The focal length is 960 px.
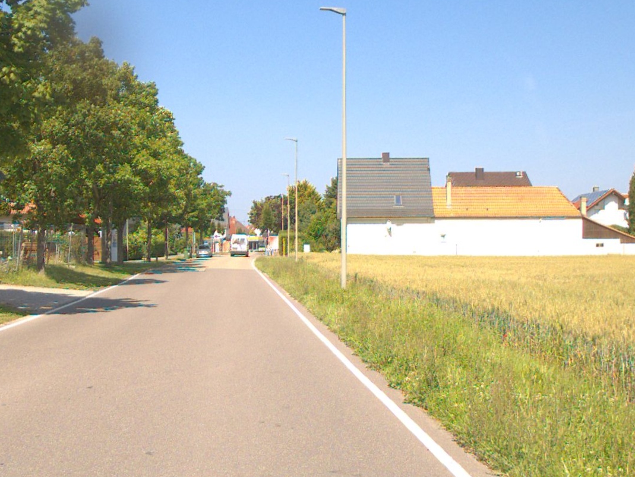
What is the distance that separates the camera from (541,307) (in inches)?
538

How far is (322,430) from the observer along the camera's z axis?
318 inches

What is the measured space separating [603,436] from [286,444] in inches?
92.5

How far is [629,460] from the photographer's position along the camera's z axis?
6052 mm

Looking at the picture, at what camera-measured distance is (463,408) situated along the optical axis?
8.49 meters

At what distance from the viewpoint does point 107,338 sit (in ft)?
51.3

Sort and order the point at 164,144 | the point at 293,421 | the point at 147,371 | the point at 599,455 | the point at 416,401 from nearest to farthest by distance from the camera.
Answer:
the point at 599,455, the point at 293,421, the point at 416,401, the point at 147,371, the point at 164,144

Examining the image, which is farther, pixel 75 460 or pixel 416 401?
pixel 416 401

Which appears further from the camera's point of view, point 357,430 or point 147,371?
point 147,371

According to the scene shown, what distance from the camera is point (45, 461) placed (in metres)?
6.69

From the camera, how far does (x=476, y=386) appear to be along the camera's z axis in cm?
936

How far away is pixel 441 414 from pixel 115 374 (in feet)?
14.4

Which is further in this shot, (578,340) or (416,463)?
(578,340)

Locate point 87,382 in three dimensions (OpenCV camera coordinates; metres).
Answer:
(-2.60, 1.54, 10.66)

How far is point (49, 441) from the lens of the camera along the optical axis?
7366 millimetres

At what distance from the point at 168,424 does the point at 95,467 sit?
161 centimetres

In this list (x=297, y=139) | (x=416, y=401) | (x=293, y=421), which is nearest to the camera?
(x=293, y=421)

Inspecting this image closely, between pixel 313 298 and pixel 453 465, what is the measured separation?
18.4 meters

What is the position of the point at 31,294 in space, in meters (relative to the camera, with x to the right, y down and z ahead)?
(-8.25, 1.53, 27.20)

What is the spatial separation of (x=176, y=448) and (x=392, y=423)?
7.01 feet

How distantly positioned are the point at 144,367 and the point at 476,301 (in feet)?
22.0

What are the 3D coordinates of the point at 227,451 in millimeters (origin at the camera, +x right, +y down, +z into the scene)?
(-680, 1540, 7238)

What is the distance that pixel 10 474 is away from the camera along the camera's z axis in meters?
6.37
